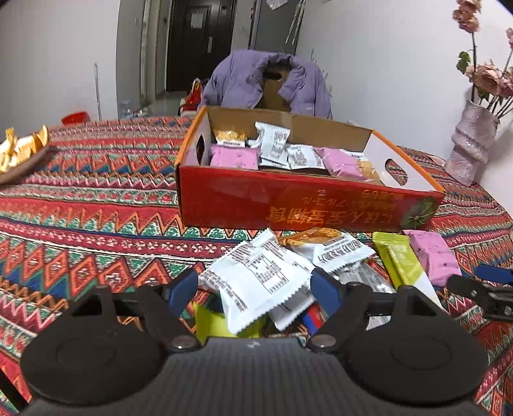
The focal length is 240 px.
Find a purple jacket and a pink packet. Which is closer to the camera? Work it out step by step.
Purple jacket: pixel (234, 85), depth ≈ 100.6 cm
Pink packet: pixel (241, 158), depth ≈ 32.6 cm
Comparison: 32.6 < 100.6
Answer: pink packet
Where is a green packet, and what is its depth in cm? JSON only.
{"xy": [403, 266], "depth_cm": 20.3}
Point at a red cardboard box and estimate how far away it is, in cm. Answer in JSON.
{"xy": [214, 197], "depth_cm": 21.8}
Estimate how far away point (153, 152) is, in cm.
36.3
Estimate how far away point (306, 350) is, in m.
0.057
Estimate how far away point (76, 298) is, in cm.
15.2
